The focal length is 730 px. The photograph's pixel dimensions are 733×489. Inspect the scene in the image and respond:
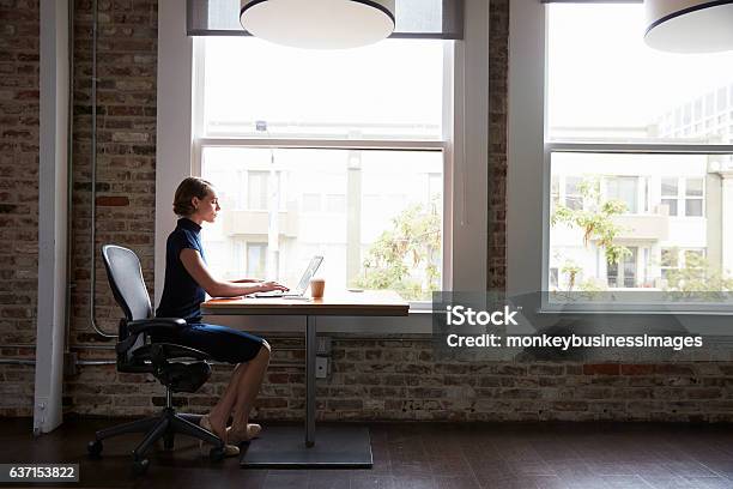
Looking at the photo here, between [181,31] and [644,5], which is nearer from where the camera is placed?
[644,5]

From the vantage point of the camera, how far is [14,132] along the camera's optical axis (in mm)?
4758

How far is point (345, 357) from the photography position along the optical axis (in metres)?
4.82

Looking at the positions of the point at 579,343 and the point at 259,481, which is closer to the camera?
the point at 259,481

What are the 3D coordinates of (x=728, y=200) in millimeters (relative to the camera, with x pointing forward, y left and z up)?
(4934, -2434, 294)

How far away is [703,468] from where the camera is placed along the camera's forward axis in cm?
385

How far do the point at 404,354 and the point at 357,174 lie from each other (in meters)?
1.23

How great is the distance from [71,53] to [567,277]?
3551 millimetres

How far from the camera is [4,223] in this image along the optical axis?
15.6ft

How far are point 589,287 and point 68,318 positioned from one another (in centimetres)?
342

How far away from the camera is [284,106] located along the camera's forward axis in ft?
16.1

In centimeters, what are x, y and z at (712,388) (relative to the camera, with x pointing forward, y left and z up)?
(485, -228, -95)

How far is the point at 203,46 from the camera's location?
4.88 meters

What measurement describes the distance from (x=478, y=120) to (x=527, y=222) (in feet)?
2.40

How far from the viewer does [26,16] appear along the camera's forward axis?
4766mm

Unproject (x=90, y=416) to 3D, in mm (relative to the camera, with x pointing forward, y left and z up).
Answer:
(4773, 1794, -1117)

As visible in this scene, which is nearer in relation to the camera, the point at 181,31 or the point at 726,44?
the point at 726,44

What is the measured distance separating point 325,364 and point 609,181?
2.24 m

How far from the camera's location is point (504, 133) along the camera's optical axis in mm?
4832

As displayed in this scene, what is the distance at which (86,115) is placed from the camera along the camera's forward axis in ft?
15.7

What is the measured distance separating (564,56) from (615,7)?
469 mm
